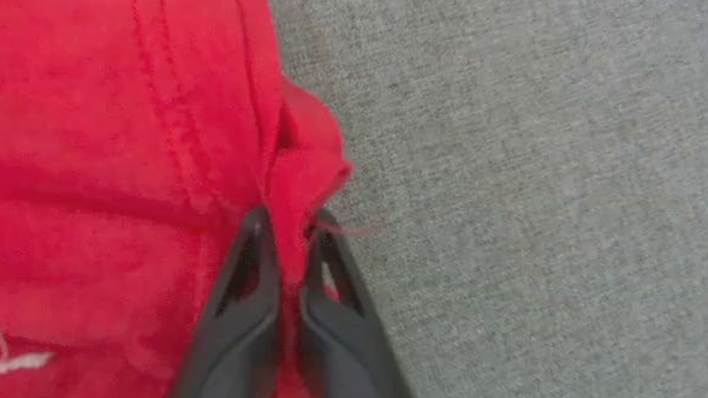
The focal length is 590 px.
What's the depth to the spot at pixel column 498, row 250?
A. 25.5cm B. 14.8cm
B
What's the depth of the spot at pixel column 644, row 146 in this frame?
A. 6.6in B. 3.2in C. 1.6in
A
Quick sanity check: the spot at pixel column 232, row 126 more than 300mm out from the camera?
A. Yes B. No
B
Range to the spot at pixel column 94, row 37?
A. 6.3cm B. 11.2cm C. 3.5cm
B
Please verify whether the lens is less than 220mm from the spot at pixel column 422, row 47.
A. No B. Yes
B
